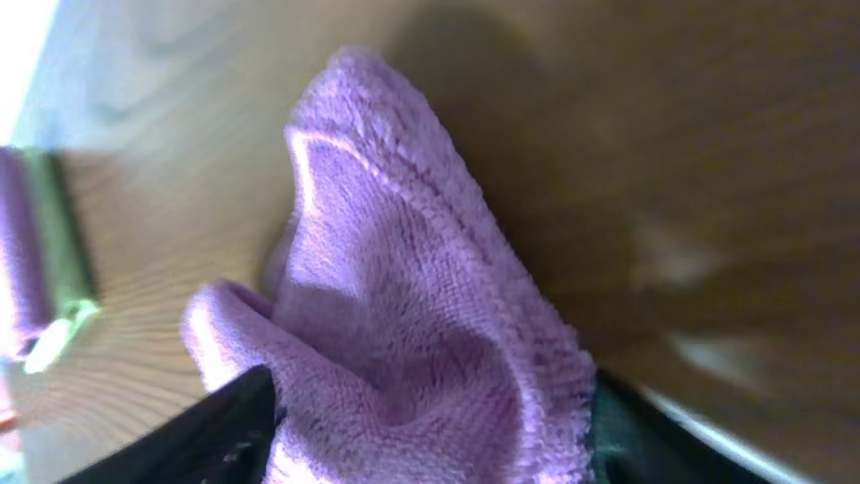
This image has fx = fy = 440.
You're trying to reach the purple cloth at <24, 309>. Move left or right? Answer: left
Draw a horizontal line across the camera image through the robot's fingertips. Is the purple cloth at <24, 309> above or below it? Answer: above
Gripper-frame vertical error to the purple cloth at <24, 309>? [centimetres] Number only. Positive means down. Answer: 10.6
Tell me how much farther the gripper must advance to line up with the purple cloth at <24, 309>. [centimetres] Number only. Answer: 19.2
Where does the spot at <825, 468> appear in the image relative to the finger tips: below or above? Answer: below
